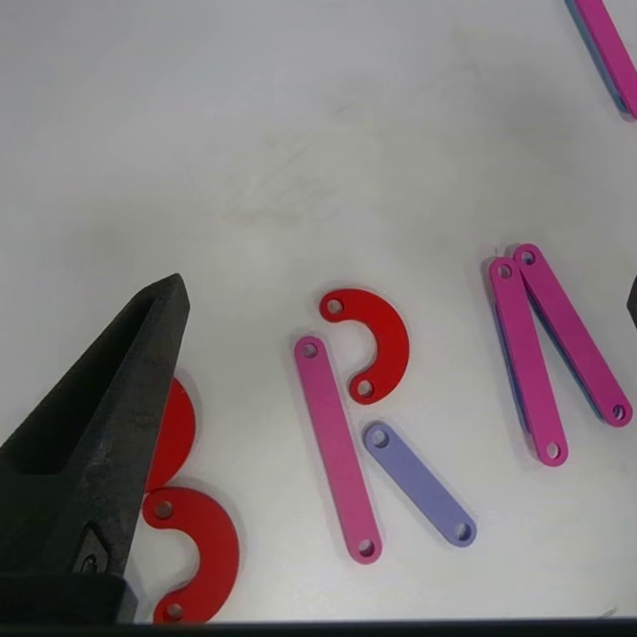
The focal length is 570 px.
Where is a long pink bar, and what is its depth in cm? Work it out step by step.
Pixel: (513, 310)
Opposite edges: (497, 257), (554, 466)
Apparent size = sqrt((554 - 497)^2 + (466 - 257)^2) = 217 px
True size: about 13.0 cm
Depth = focal length * true size / apparent size = 570 * 13.0 / 217 = 34.1 cm
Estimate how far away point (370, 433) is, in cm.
32.5
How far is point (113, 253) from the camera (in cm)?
31.5
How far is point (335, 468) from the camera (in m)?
0.314
